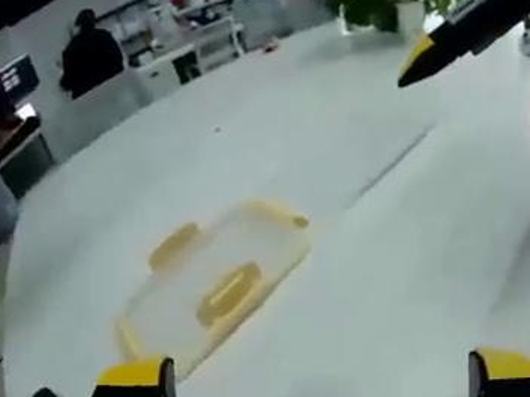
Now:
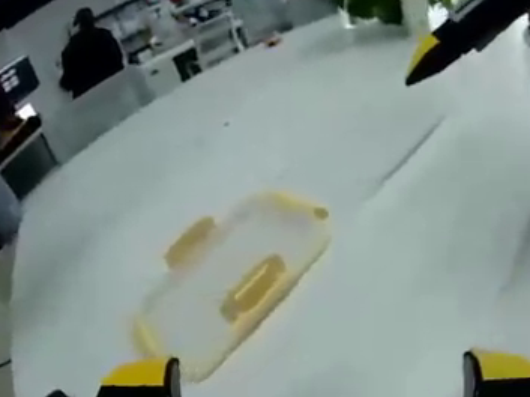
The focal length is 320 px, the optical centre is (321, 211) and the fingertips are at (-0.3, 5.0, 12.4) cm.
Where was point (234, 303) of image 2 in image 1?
[210, 308]
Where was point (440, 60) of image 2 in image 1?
[435, 63]
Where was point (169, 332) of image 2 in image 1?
[149, 334]
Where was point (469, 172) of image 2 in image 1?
[458, 180]
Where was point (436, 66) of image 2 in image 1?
[430, 69]
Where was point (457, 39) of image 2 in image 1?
[453, 42]
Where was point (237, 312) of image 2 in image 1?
[214, 316]
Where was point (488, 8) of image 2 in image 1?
[486, 11]
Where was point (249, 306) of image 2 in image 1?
[226, 311]
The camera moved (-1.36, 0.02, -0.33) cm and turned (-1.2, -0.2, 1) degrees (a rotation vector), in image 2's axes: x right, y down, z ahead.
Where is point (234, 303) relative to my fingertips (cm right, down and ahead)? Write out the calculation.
Match in image 1: (210, 308)
Lens distortion: too large to triangulate
Depth ≈ 21.0 cm
Right of the camera ≈ -6.0 cm
Down from the camera ≈ 6.4 cm
From the fingertips = (right, down, depth) − fingertips = (-6.0, 6.4, 21.0) − (-0.3, 5.0, 12.4) = (-5.7, 1.4, 8.6) cm
Between the fingers? no
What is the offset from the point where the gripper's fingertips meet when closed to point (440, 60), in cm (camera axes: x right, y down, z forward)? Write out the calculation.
Match in image 1: (435, 63)
Lens distortion: too large to triangulate
Depth ≈ 22.9 cm
Right of the camera ≈ 9.8 cm
Down from the camera ≈ -12.3 cm
From the fingertips = (right, down, depth) − fingertips = (9.8, -12.3, 22.9) − (-0.3, 5.0, 12.4) = (10.1, -17.3, 10.5) cm
Between the fingers? no
